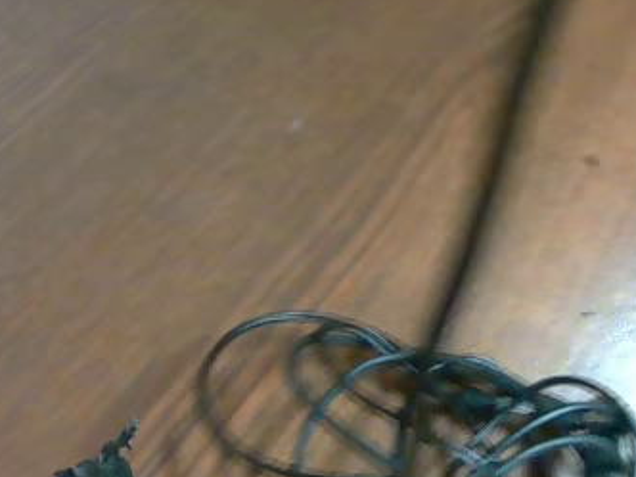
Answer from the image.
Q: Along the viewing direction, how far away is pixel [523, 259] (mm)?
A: Estimated at 284 mm.
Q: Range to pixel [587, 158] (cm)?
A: Depth: 31.6 cm.
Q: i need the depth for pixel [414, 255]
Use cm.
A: I'd say 28.5 cm.
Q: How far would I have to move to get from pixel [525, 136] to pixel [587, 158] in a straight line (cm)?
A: About 3.4 cm, straight-line.
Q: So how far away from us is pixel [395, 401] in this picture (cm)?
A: Pixel [395, 401] sits about 24.9 cm away.
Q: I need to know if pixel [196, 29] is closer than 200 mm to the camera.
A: no
